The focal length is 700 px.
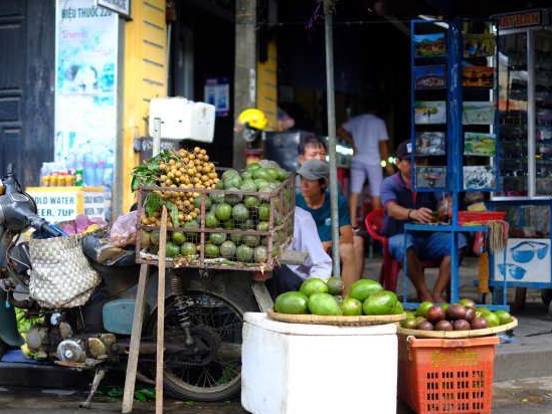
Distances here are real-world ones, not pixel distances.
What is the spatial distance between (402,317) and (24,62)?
6174mm

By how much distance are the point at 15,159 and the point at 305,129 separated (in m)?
4.63

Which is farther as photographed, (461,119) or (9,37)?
(9,37)

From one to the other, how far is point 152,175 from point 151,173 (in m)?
0.01

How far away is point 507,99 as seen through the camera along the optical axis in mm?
6684

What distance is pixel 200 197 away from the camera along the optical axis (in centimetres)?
411

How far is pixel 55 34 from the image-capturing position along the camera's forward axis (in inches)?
318

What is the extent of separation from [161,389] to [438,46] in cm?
379

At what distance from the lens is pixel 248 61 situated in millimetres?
7392

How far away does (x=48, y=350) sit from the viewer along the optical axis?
452 centimetres

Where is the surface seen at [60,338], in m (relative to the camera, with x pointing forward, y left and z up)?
(4.51, 1.40, -0.85)

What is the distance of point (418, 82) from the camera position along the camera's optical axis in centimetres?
606

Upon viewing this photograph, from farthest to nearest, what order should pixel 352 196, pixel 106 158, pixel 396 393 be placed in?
1. pixel 352 196
2. pixel 106 158
3. pixel 396 393

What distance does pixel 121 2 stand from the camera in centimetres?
761

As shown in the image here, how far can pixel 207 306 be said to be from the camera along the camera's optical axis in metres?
4.59

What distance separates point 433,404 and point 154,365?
1.76 meters

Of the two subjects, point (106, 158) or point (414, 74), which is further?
point (106, 158)

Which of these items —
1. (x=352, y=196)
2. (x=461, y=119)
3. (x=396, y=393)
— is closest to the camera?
(x=396, y=393)

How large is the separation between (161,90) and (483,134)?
4032mm

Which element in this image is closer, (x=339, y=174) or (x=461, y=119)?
(x=461, y=119)

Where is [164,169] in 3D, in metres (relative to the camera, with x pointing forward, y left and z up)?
(4.20, 0.67, 0.23)

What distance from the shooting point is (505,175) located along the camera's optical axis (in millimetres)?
6733

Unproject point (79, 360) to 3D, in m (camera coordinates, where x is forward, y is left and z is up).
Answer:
(4.37, 1.23, -0.96)
